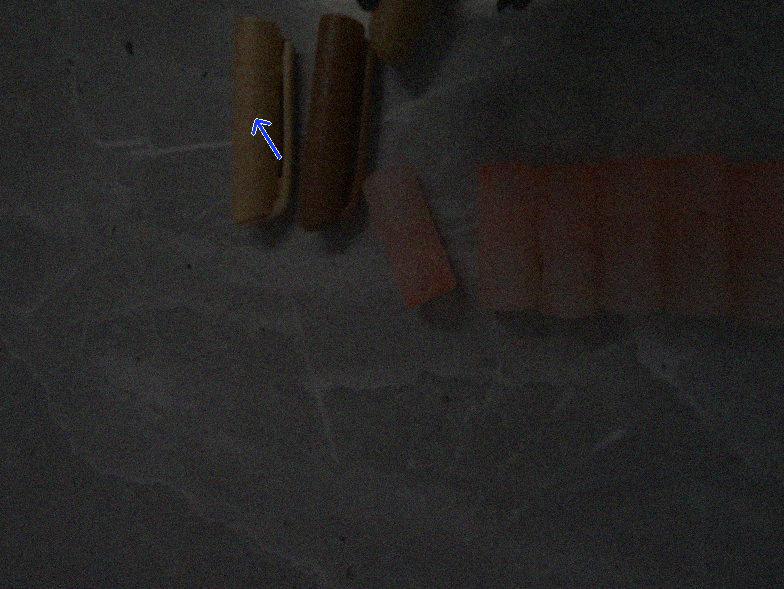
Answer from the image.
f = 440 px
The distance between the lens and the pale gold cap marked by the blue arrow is 0.130 m.
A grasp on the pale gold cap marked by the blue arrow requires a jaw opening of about 0.018 m.
